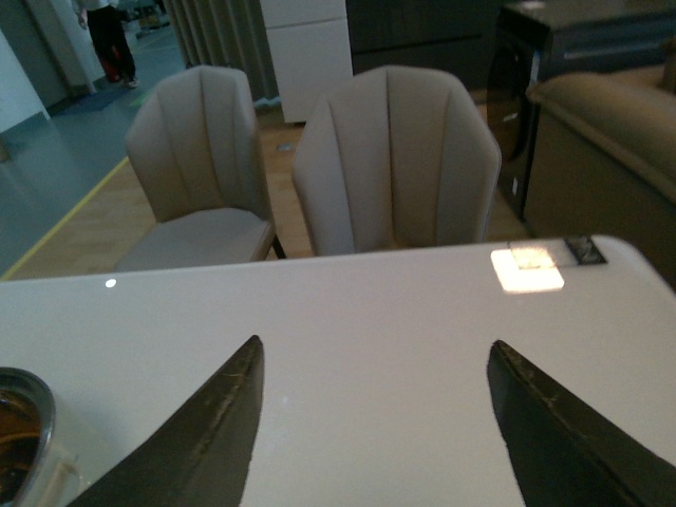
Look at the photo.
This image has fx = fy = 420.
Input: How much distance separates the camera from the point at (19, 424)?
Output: 43.5 centimetres
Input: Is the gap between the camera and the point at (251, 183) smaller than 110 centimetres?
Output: nope
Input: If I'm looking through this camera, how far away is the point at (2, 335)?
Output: 68.0 centimetres
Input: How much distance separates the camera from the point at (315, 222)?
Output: 99.9 centimetres
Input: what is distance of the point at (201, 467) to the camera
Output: 6.7 centimetres
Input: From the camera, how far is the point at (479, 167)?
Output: 94.4 centimetres
